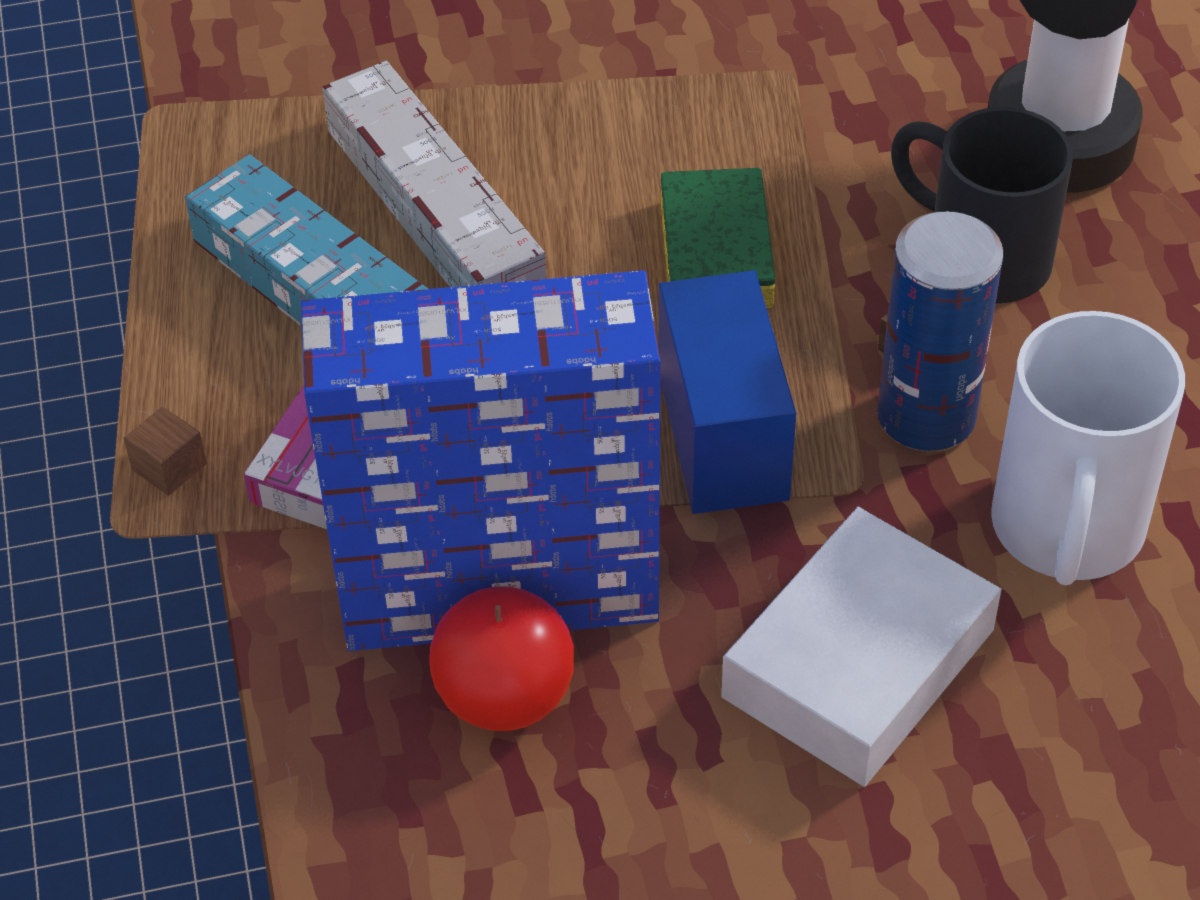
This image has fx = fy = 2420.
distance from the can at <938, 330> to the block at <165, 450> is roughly 40 centimetres
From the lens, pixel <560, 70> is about 148 centimetres away.
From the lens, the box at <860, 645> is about 116 centimetres away.
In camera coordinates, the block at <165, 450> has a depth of 126 centimetres.
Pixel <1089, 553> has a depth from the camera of 121 centimetres.
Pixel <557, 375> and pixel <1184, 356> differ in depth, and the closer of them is pixel <557, 375>.
